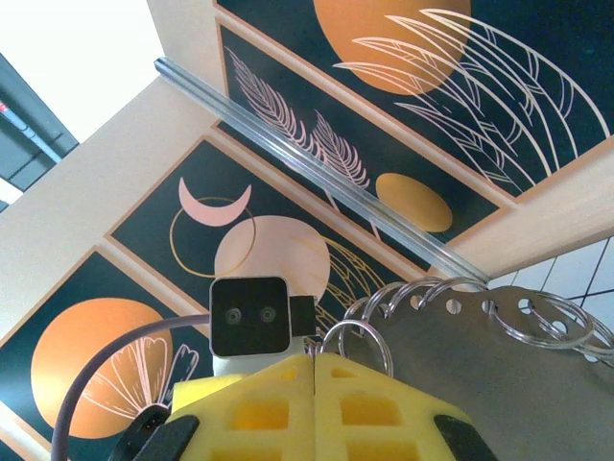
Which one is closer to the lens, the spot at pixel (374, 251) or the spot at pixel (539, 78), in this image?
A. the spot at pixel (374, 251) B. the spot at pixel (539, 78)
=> B.
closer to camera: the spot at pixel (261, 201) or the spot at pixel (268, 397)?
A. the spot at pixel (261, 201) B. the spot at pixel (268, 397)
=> B.
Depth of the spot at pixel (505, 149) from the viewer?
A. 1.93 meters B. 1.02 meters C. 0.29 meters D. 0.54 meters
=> D.
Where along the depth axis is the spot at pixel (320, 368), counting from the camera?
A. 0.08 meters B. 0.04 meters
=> A.
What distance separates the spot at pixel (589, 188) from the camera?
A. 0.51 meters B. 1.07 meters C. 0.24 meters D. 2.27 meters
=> A.
